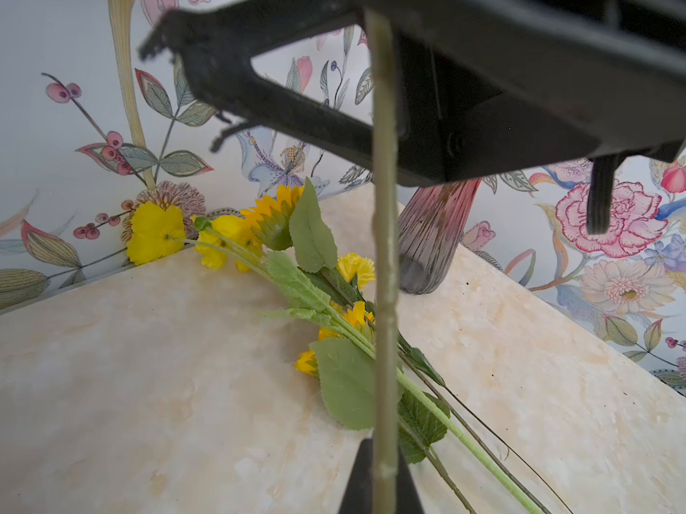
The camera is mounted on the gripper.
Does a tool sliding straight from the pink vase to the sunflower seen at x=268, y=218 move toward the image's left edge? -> yes
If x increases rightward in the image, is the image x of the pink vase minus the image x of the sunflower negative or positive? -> positive
